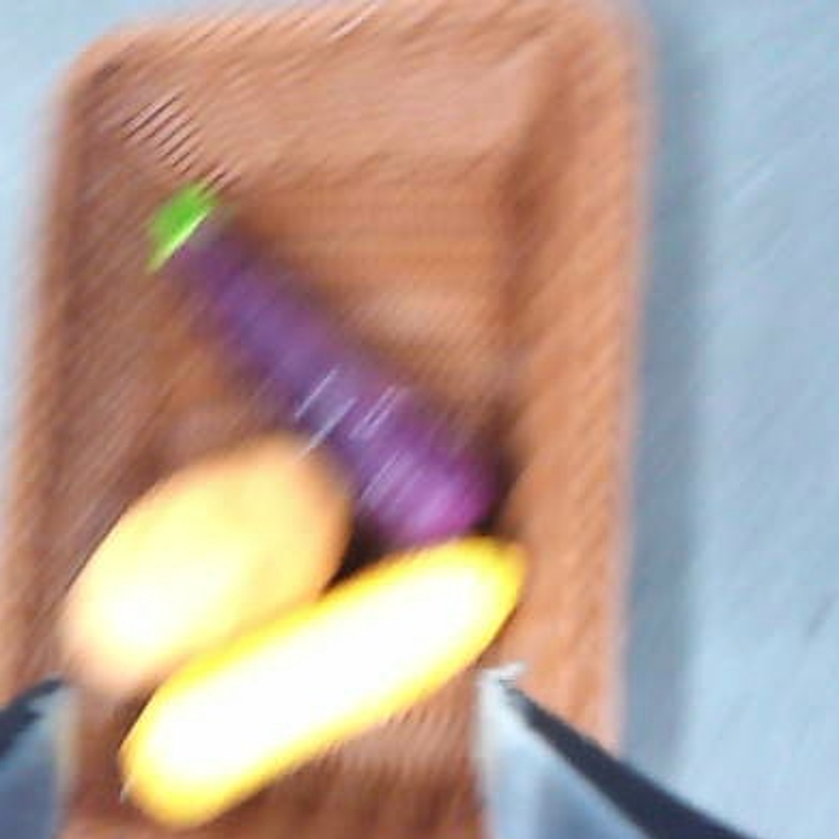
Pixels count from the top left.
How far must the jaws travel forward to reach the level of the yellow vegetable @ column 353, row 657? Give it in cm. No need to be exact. Around 14 cm.
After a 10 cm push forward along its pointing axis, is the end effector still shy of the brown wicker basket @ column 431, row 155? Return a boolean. True
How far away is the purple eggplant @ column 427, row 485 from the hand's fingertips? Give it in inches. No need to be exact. Around 7 in.
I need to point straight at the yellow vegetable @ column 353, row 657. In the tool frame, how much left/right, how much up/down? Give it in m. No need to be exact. 0.02 m right, 0.07 m down.
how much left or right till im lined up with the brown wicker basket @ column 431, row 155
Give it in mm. 50 mm right.
